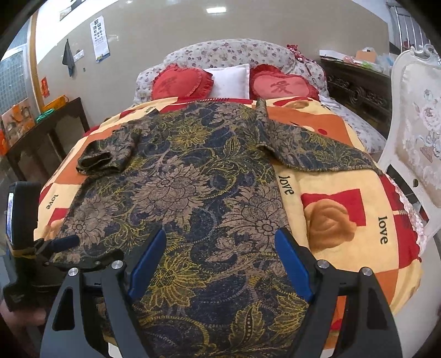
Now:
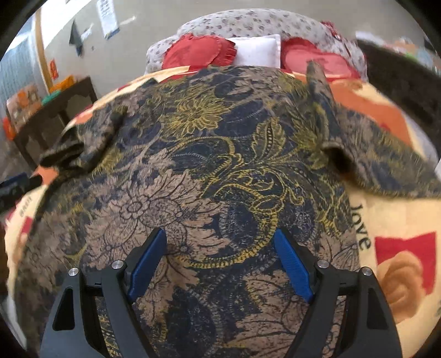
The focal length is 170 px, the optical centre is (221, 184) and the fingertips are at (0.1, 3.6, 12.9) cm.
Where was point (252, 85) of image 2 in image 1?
[223, 117]
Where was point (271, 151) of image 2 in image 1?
[233, 153]
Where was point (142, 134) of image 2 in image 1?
[157, 148]
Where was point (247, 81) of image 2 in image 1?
[220, 114]
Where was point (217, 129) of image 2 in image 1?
[204, 144]
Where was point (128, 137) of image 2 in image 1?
[147, 149]
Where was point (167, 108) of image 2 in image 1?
[172, 131]
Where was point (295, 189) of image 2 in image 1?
[244, 168]
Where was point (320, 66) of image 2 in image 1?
[263, 101]
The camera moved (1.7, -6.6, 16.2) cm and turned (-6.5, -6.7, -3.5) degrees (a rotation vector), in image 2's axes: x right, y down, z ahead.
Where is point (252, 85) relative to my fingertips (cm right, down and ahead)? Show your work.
Match in image 1: (223, 117)
Lens distortion: too large to triangulate
Depth ≈ 21.6 cm
Right of the camera ≈ 4.6 cm
Down from the camera ≈ -14.6 cm
Offset = (right, down, depth) − fingertips = (4.6, -14.6, 21.6) − (0.1, 3.6, 12.9) = (4.5, -18.2, 8.7) cm
Would closing now pinch that exact spot? no
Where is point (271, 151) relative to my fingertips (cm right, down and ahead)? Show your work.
Match in image 1: (233, 153)
Lens distortion: small
Corrected for the turn = (233, 153) rotated by (6.5, 6.7, 3.5) degrees = (256, 133)
Shift in y = 133 − 151 = -18 px
Pixels from centre = 133 − 184 = -51 px
Depth = (focal length × move down − pixels from centre × move ahead) ÷ shift = (170 × (-6.6) − (-51) × 16.2) ÷ (-18) = (-1122 − (-826.2)) ÷ (-18) = -295.8 ÷ (-18) = 16.4 cm
Right of the camera ≈ 5.0 cm
Down from the camera ≈ -3.3 cm
Offset = (right, down, depth) − fingertips = (5.0, -3.3, 16.4) − (0.1, 3.6, 12.9) = (4.9, -6.9, 3.5) cm
Would closing now pinch that exact spot? no
